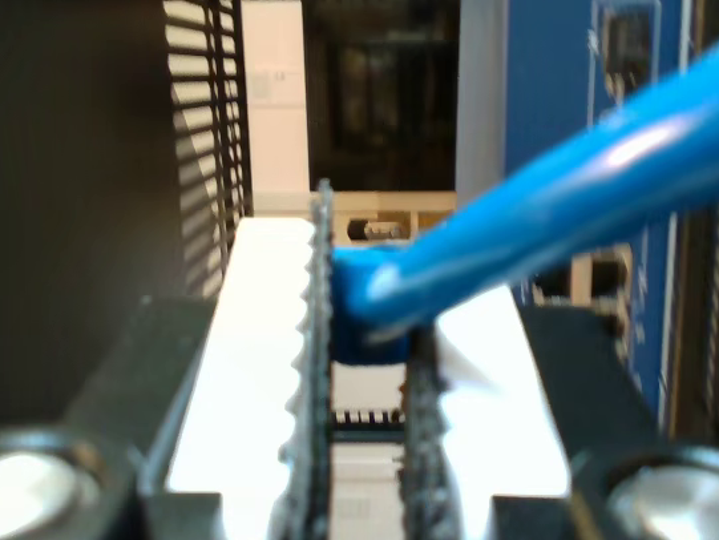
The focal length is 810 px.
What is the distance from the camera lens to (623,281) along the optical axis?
216 mm

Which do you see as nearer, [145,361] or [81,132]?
[145,361]

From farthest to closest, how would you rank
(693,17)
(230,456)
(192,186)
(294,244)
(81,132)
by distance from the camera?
(192,186), (81,132), (693,17), (294,244), (230,456)

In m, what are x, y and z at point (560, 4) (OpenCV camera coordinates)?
(0.050, -0.066, 0.200)

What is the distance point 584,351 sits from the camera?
0.281ft

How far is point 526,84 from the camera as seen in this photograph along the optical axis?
0.673 feet

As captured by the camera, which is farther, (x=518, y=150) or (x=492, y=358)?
(x=518, y=150)

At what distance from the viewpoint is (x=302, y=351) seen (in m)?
0.08

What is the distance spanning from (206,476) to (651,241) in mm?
173

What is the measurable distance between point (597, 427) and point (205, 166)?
17.11 inches

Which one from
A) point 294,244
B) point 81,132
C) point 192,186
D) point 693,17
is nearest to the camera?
point 294,244

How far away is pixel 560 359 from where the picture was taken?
8.4 centimetres

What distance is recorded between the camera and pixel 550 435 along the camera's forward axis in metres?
0.07

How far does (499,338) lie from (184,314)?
0.04 m

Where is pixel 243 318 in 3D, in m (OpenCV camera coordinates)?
(-0.013, 0.005, 0.089)

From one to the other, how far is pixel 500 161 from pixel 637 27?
0.153 feet

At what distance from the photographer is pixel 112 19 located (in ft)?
1.17

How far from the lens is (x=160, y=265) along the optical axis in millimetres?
412

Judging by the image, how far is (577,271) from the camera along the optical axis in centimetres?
21.6

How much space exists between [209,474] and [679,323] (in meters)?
0.17

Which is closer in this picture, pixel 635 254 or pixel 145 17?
pixel 635 254

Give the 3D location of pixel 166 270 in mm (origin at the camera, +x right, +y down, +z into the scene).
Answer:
(-99, 0, 421)
